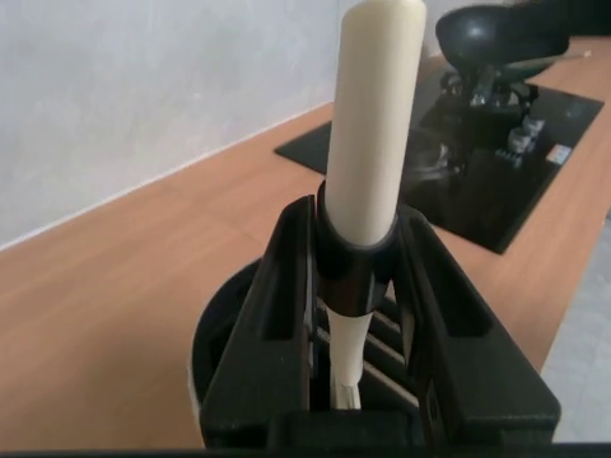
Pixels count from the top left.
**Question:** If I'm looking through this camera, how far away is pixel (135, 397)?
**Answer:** 385 mm.

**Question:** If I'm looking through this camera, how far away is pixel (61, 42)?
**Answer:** 516 mm.

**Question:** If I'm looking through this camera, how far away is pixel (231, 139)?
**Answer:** 803 mm.

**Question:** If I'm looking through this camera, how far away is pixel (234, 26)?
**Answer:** 701 mm.

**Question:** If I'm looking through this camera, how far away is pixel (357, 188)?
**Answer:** 90 mm.

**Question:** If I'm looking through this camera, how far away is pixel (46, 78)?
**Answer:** 523 mm.

